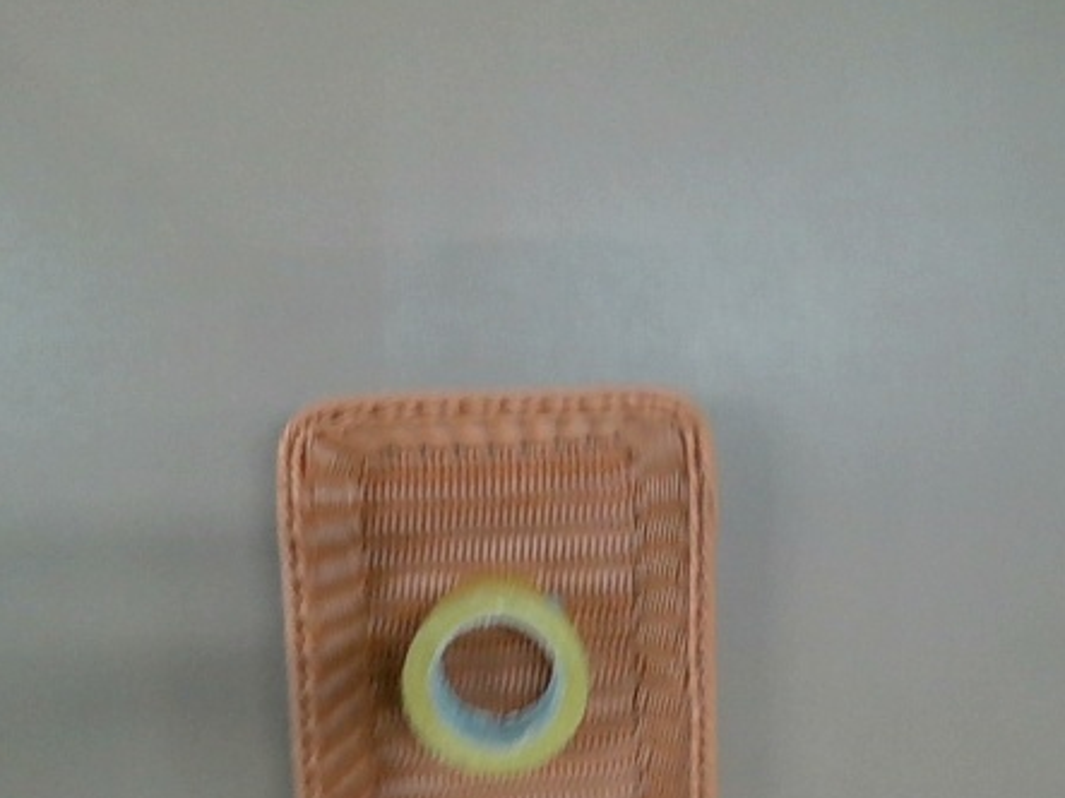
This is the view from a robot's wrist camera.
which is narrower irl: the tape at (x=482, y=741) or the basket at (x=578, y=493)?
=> the tape
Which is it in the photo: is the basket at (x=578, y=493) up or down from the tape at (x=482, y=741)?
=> up
